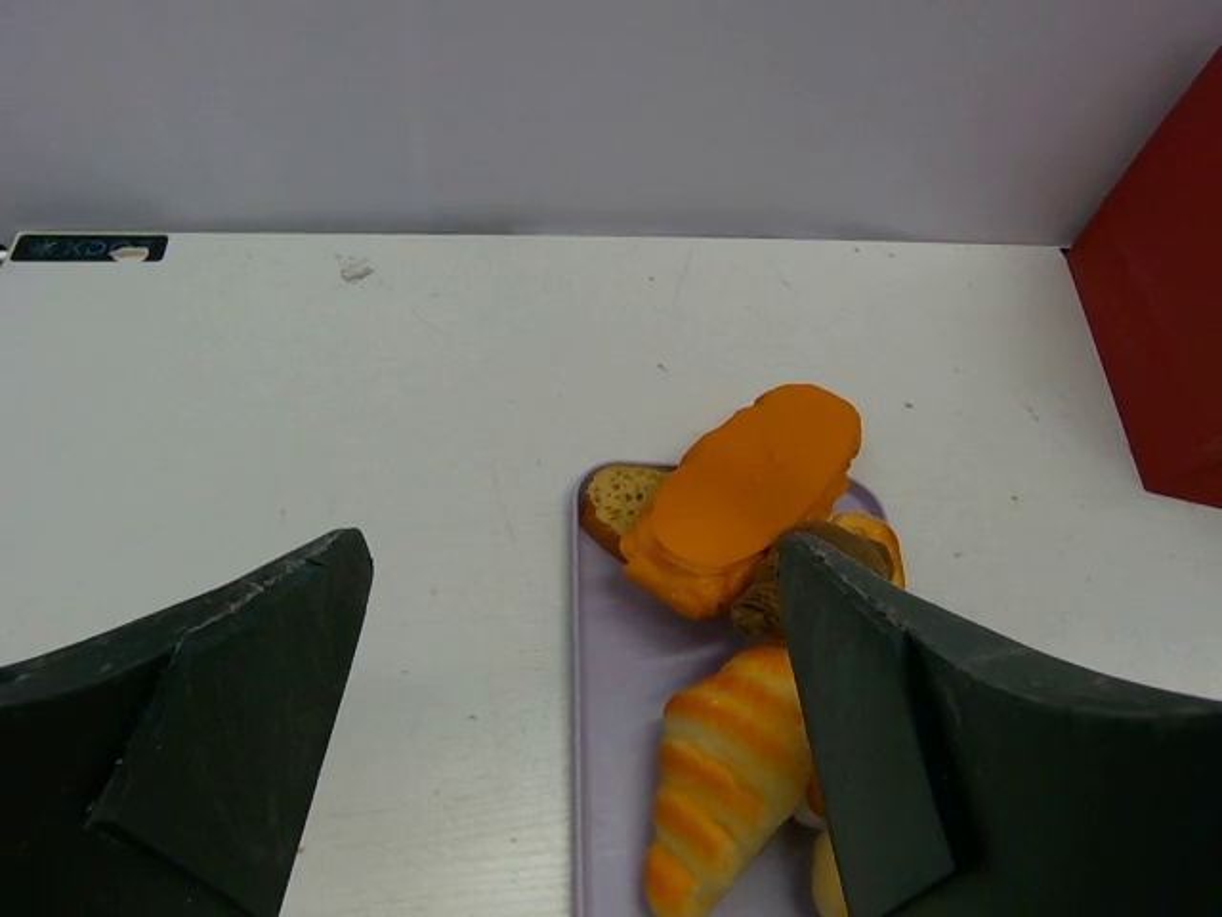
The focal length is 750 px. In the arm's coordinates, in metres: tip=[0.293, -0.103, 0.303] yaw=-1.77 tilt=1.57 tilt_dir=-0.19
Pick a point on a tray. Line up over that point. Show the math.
Tray: pixel (638, 654)
Where the gripper would land: (498, 865)
Gap right in the image ≈ 0.072 m
Gap up in the image ≈ 0.117 m
Image right, in the arm's axes = (cos(yaw), sin(yaw)) = (cos(-1.77), sin(-1.77)) = (-0.198, -0.980)
Image up, in the arm's axes = (-sin(yaw), cos(yaw)) = (0.980, -0.198)
Move = gap right × image right + gap up × image up = 0.072 × (-0.198, -0.980) + 0.117 × (0.980, -0.198) = (0.100, -0.094) m
Target = tip + move = (0.293, -0.103) + (0.100, -0.094) = (0.393, -0.197) m
Length of the move = √(0.100² + (-0.094)²) = 0.137 m
Already lined up (within 0.02 m)? 0.137 ≥ 0.02, so no
